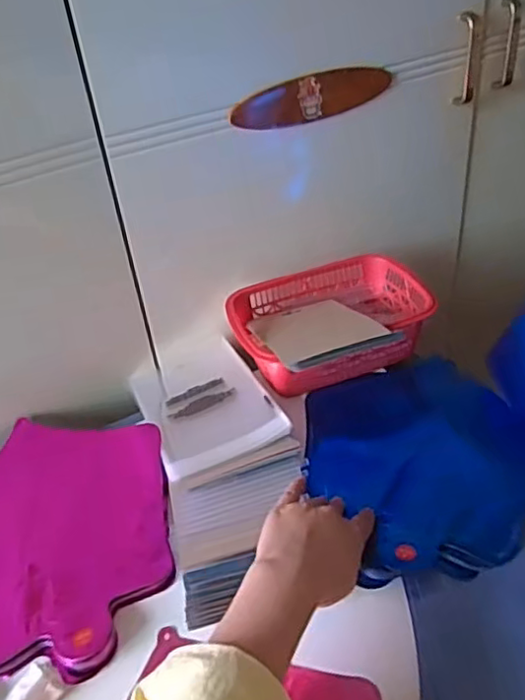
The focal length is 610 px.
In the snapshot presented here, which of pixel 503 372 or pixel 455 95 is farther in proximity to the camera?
pixel 455 95

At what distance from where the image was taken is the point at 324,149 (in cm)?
77.0

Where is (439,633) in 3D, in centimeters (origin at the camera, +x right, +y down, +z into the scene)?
(13.2, 21.0, 47.9)

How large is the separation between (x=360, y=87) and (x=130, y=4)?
290 millimetres

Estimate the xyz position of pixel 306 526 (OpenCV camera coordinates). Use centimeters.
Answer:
(3.2, 12.6, 45.6)

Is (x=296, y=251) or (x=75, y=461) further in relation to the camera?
(x=296, y=251)

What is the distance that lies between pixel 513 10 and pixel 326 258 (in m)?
0.37

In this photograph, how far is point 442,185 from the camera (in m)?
0.82

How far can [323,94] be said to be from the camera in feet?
2.07

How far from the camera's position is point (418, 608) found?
49.6 centimetres

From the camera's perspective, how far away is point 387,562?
0.51 meters

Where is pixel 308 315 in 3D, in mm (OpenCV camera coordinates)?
(55, -42, 720)

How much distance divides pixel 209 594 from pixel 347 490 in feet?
0.51

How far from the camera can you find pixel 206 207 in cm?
73.9

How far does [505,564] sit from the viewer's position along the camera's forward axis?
0.52 meters

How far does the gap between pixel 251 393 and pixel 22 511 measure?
0.828ft

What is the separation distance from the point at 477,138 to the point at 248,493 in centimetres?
55.2

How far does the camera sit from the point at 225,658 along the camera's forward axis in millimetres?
350

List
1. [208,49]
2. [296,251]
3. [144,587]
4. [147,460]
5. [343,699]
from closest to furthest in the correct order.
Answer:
[343,699], [144,587], [147,460], [208,49], [296,251]

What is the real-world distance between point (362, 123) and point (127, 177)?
309 mm

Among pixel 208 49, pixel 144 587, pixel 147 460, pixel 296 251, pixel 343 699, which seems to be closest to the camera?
pixel 343 699

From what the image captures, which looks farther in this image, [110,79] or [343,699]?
[110,79]

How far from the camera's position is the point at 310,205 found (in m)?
0.80
